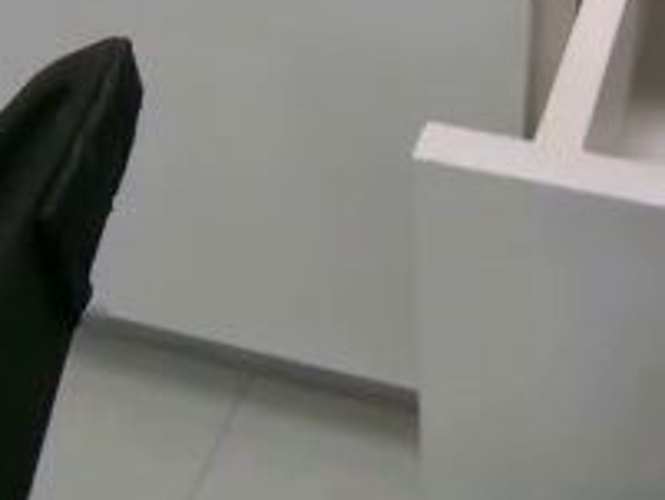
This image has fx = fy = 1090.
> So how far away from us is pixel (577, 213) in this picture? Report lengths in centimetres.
33.8 centimetres
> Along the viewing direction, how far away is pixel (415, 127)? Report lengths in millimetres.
602 millimetres
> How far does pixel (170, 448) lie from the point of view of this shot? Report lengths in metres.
0.872 metres
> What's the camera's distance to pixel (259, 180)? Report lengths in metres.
0.674 metres
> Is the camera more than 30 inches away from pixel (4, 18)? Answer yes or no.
no
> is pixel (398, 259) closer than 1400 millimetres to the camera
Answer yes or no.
yes
